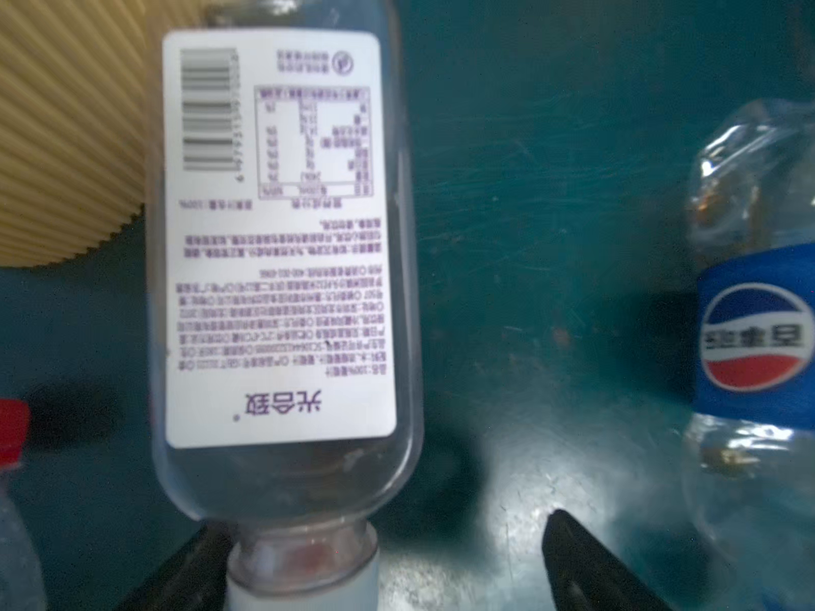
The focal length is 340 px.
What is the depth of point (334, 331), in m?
0.068
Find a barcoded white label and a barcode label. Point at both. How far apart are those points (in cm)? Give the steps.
Barcoded white label: pixel (280, 346), depth ≈ 6.8 cm
Barcode label: pixel (209, 66), depth ≈ 7.2 cm
Gap across the image ≈ 5.7 cm
Depth gap = 7.2 − 6.8 = 0.4 cm
Straight-line distance = √(gap across the image² + depth gap²) = √(5.7² + 0.4²) = 5.7 cm
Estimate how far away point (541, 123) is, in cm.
12.3
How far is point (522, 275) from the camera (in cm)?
12.0
